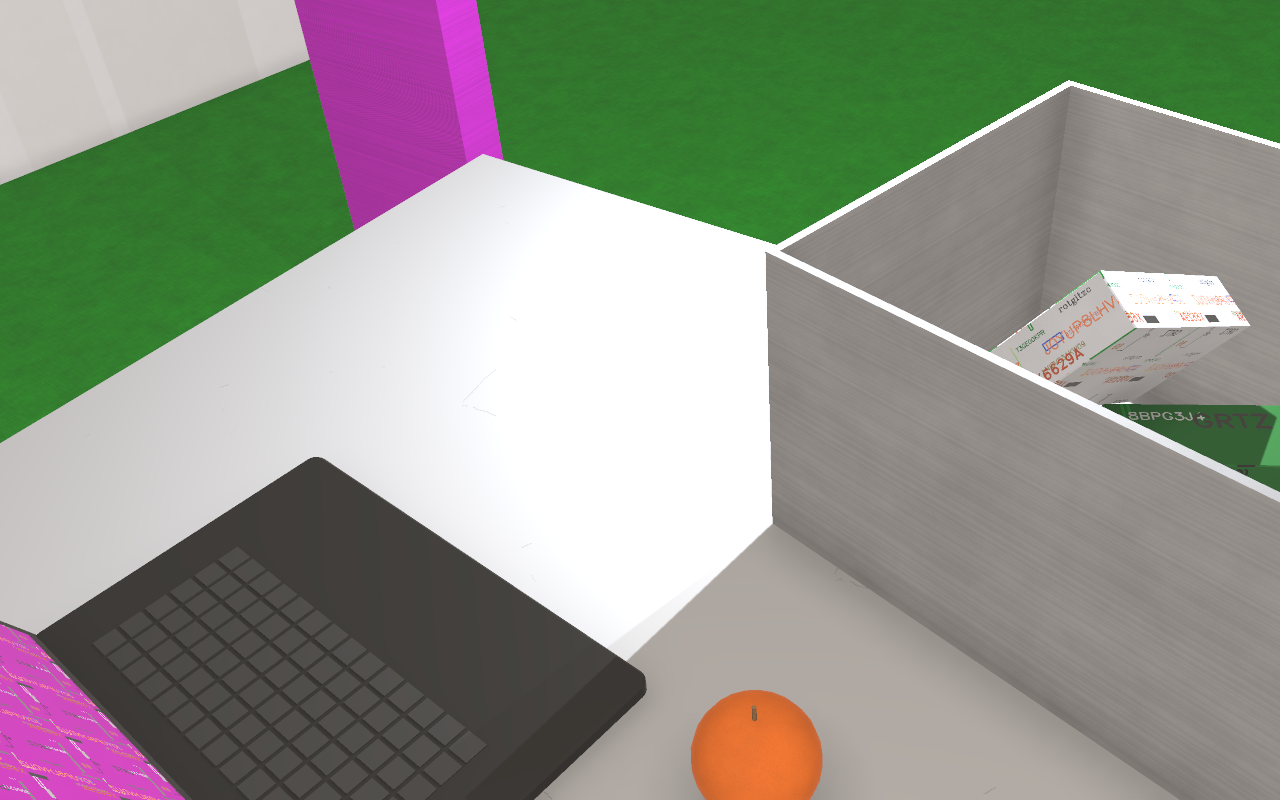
Is it the box @ column 1125, row 333 or the laptop @ column 305, row 668 that's farther from the camera?
=> the laptop
What's the camera's distance to the spot at column 706, row 147? (in inches) Roughly is fine.
=> 112 in
Estimate the camera's range to the spot at column 1061, row 372. (in inches) Roughly is fine.
=> 27 in
Any idea how far the laptop @ column 305, row 668 is from the box @ column 1125, row 333? (in inches) Roughly is fine.
=> 21 in
Quick one: the spot at column 398, row 561 or the spot at column 18, row 106, which is farther out from the camera?
=> the spot at column 18, row 106
Which one is closer up, the spot at column 1002, row 353 or the spot at column 62, row 151?
=> the spot at column 1002, row 353
Give me the depth of the spot at column 518, row 547. (in inches) Roughly is fine.
=> 34 in
Please estimate how far the spot at column 706, row 147 lies from the spot at column 518, row 547. (in inches) Roughly is fine.
=> 84 in
